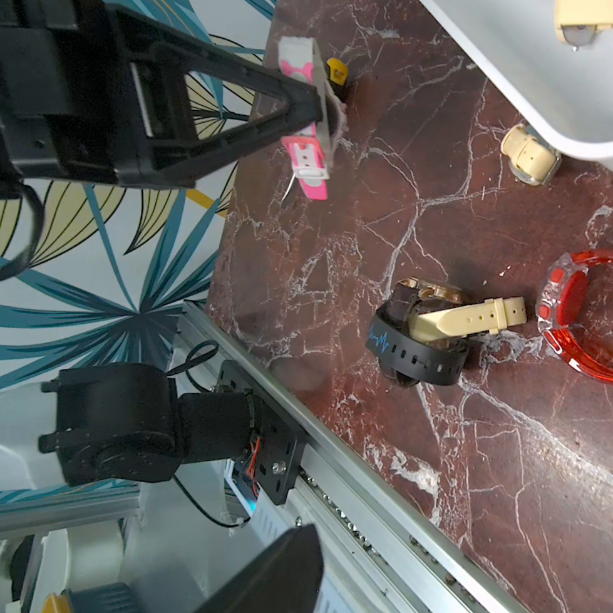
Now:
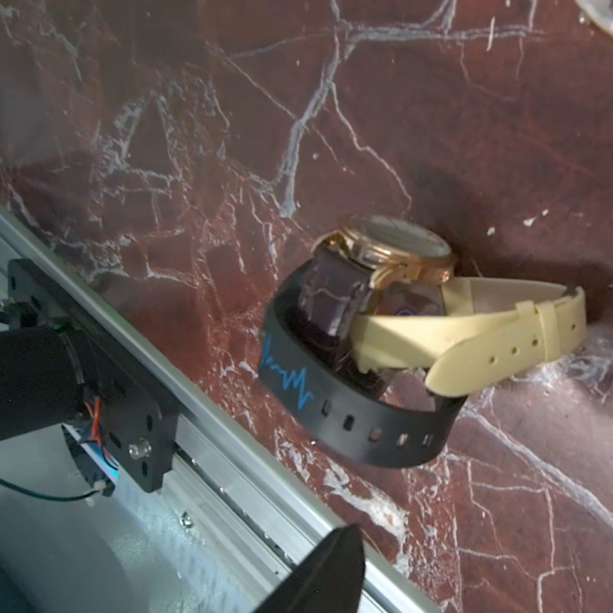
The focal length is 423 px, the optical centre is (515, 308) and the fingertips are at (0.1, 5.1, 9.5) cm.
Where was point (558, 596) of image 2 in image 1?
[527, 506]
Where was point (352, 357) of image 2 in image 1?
[409, 333]
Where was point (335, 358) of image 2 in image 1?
[400, 330]
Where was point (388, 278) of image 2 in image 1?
[427, 294]
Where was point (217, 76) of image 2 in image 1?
[359, 234]
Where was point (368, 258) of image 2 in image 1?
[419, 286]
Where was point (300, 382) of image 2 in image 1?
[384, 339]
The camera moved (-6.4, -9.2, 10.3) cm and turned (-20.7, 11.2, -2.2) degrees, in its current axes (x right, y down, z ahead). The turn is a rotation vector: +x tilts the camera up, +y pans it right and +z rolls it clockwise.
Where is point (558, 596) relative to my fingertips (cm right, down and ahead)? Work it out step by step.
Match in image 1: (527, 506)
Lens distortion: small
Without the rotation = (527, 506) rotated by (20.7, -11.2, 2.2) degrees = (441, 340)
Parallax in y = 340 - 596 = -256 px
Pixels from centre = 340 - 308 = 32 px
Depth = (focal length × move down - pixels from centre × move ahead) / parallax = (423 × (-9.2) - 32 × 10.3) / (-256) = (-3891.6 - 329.6) / (-256) = -4221.2 / (-256) = 16.5 cm
Right of the camera ≈ 1.7 cm
Down from the camera ≈ 10.5 cm
Offset = (right, down, depth) - fingertips = (1.7, 10.5, 16.5) - (0.1, 5.1, 9.5) = (1.6, 5.4, 7.0) cm
Would closing now pinch that exact spot? no
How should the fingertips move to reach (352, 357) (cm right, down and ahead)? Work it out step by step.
Match in image 1: (409, 333)
Lens distortion: small
Without the rotation = (409, 333) rotated by (20.7, -11.2, 2.2) degrees = (309, 165)
Parallax in y = 165 - 357 = -192 px
Pixels from centre = 165 - 308 = -143 px
Depth = (focal length × move down - pixels from centre × move ahead) / parallax = (423 × (-9.2) - (-143) × 10.3) / (-192) = (-3891.6 - (-1472.9)) / (-192) = -2418.7 / (-192) = 12.6 cm
Right of the camera = (x - centre x) × depth / focal length = (352 - 515) × 12.6 / 423 = -4.9 cm
Down from the camera = (y - centre y) × depth / focal length = (357 - 308) × 12.6 / 423 = 1.5 cm
Offset = (right, down, depth) - fingertips = (-4.9, 1.5, 12.6) - (0.1, 5.1, 9.5) = (-5.0, -3.6, 3.1) cm
Would closing now pinch that exact spot? no
